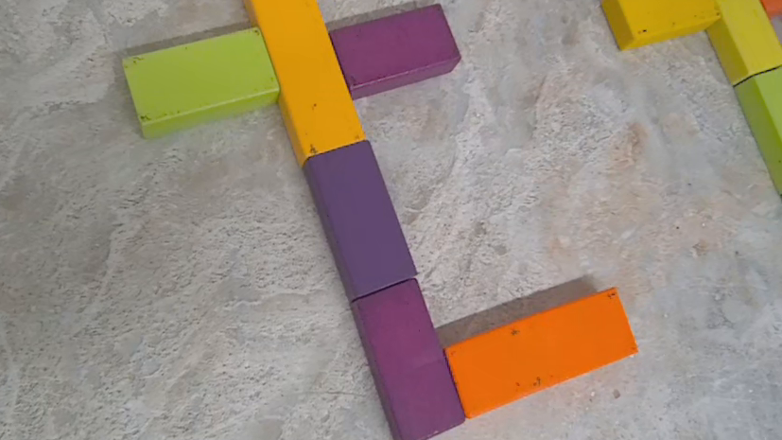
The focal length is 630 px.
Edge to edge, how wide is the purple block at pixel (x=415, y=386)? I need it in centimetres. 3.0 cm.
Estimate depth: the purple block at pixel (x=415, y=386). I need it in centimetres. 25.2 cm.
